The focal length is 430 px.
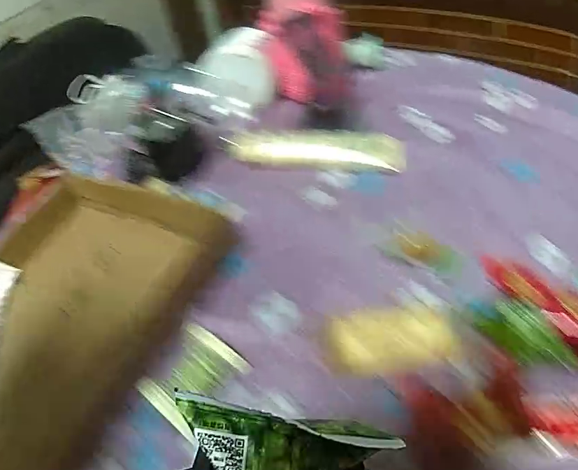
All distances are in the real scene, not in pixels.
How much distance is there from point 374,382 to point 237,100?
348 mm

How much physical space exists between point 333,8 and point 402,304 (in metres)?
0.347

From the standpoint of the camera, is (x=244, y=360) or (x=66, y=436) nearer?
(x=66, y=436)

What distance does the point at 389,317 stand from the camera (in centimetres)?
23.3

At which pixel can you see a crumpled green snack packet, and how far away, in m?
(275, 448), 0.084 m

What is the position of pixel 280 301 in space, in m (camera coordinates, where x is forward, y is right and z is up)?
(0.265, -0.005, -0.041)

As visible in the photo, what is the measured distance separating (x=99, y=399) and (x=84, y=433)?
23mm

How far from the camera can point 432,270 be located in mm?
266

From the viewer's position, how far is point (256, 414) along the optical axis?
88 mm

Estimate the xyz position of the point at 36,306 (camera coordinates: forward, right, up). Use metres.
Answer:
(0.294, -0.198, -0.048)

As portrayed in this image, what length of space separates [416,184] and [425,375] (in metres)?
0.171

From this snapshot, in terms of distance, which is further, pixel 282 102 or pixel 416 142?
pixel 282 102

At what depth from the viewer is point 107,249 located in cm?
32.6

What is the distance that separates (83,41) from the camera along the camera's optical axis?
1.206 m

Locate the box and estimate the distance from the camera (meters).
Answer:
[88, 301], 0.286 meters

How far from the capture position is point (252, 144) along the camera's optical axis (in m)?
0.380

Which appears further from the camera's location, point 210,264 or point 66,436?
point 210,264

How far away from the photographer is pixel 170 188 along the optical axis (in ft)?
1.241

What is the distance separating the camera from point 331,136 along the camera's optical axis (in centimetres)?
37.5
